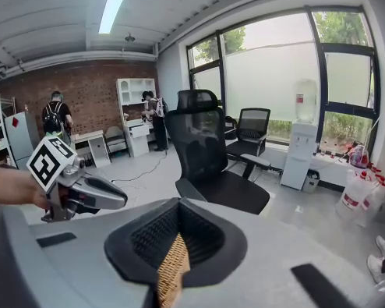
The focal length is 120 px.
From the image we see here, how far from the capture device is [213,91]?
2.38 metres

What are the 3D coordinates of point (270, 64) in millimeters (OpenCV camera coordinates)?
(1339, -1418, 1440)

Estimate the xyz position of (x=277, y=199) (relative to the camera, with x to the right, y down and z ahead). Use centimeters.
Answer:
(104.1, 56.5, 126.4)

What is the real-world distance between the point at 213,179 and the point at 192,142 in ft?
1.22

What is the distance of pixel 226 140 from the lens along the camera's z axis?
2.24 m

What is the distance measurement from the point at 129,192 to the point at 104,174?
0.90 metres

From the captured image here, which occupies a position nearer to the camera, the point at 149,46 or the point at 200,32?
the point at 200,32

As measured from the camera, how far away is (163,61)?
8.737 ft

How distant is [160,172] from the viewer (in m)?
2.04

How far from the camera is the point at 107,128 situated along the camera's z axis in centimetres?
257.1

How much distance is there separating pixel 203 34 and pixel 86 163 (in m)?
4.09

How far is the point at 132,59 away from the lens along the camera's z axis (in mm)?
2328

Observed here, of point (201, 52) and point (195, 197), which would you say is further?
point (201, 52)

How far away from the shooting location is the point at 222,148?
3.255ft

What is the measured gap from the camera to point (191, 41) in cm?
201.3

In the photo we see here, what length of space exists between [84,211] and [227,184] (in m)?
0.88

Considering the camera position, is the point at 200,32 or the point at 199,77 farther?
the point at 199,77
